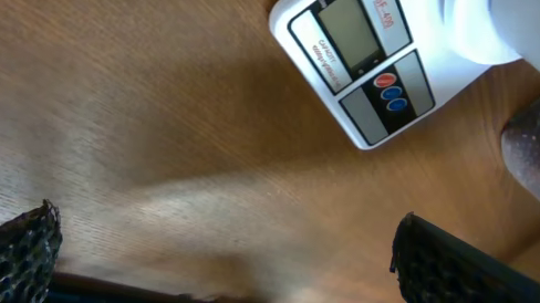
What move in the plane perpendicular to the gripper's axis makes the tool tip face the scale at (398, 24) head-on? Report lengths in cm. Right: 9.4 cm, up: 2.4 cm
Does the TCP fall short of the scale after 7 cm along its heading? True or false? True
